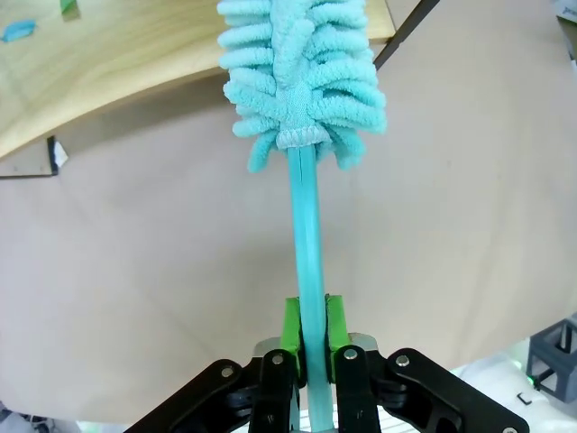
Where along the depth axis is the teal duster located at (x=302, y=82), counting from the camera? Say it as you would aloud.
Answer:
Four inches.
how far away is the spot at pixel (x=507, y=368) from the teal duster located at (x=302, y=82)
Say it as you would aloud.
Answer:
Twenty-seven inches.
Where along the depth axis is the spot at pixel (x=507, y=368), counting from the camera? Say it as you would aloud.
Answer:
Twenty inches.
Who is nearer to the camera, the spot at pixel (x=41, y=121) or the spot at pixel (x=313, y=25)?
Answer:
The spot at pixel (x=313, y=25).
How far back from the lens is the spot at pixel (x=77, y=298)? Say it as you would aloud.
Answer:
Fifteen inches.
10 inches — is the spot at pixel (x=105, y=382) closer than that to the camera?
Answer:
Nope.
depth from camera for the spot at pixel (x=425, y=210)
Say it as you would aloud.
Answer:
Fifteen inches.
